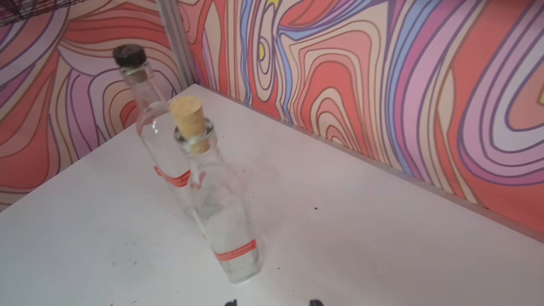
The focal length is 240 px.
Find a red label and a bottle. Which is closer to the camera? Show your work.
Red label: pixel (251, 246), depth ≈ 29.5 cm
Bottle: pixel (216, 184), depth ≈ 21.4 cm
Comparison: 21.4 < 29.5
Answer: bottle
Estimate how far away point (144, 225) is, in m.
0.43
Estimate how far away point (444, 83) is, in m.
0.38
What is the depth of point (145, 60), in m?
0.24
